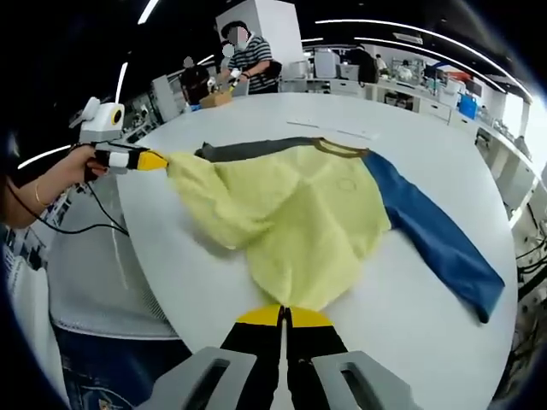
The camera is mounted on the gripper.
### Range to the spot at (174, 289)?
Roughly 8.1 inches.

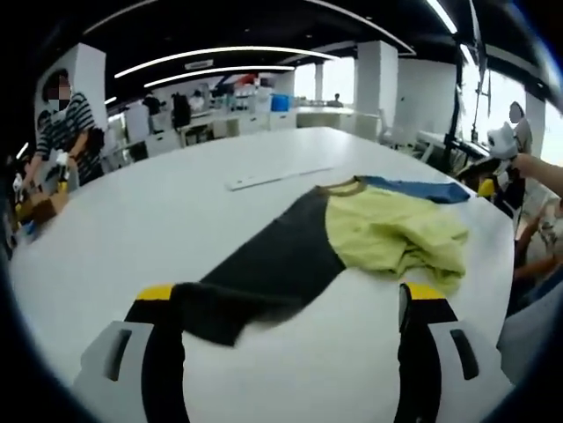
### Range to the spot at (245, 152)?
Roughly 26.1 inches.

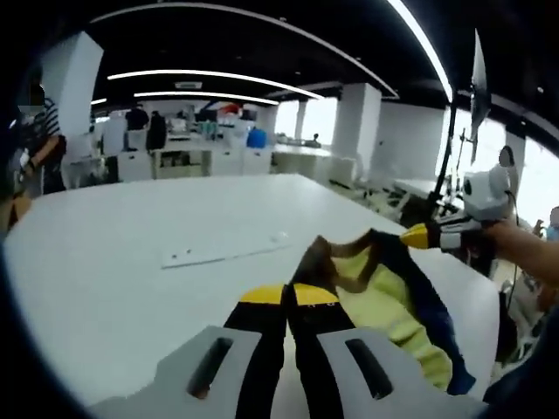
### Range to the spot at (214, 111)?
Roughly 194.5 inches.

